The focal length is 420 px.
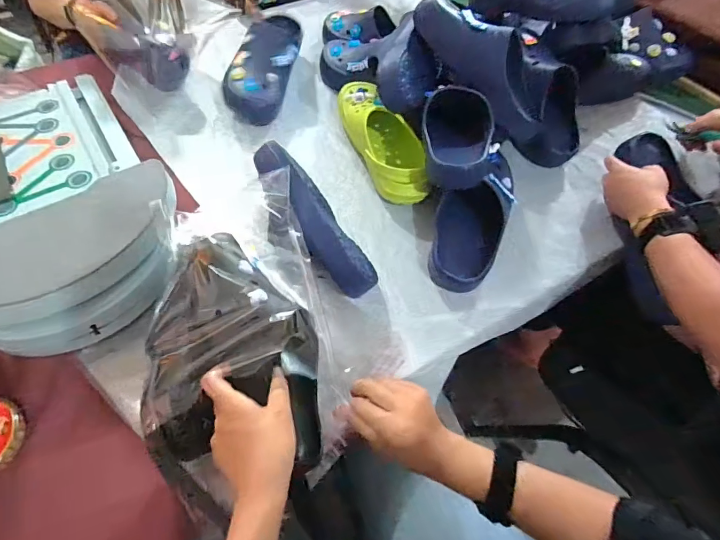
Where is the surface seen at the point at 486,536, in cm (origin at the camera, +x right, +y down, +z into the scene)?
(14.9, 31.8, 54.2)

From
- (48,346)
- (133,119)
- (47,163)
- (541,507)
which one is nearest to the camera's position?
(541,507)

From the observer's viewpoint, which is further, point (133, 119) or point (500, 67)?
point (133, 119)

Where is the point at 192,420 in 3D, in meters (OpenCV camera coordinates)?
(-0.169, 0.150, 0.421)

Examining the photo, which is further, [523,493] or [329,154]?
[329,154]

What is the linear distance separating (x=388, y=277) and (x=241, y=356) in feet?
0.889

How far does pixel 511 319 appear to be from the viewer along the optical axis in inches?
24.56

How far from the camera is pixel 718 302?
510 mm

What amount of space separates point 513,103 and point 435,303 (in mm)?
371

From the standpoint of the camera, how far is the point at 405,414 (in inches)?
16.98

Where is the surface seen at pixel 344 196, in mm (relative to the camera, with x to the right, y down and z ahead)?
(-28, -125, 705)

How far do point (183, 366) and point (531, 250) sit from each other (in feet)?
1.693

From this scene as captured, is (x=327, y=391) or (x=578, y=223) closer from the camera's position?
(x=327, y=391)

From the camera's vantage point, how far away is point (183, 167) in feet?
2.363

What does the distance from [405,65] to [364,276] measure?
0.339 meters

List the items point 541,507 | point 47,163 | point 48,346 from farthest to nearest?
point 47,163 > point 48,346 > point 541,507

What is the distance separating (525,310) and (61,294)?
615mm

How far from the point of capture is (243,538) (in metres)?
0.348

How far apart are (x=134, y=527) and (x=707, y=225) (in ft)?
2.814

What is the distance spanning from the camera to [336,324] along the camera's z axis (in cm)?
59.0

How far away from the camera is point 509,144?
74.5 centimetres

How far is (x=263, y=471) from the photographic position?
1.226 ft

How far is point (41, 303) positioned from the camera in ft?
1.612
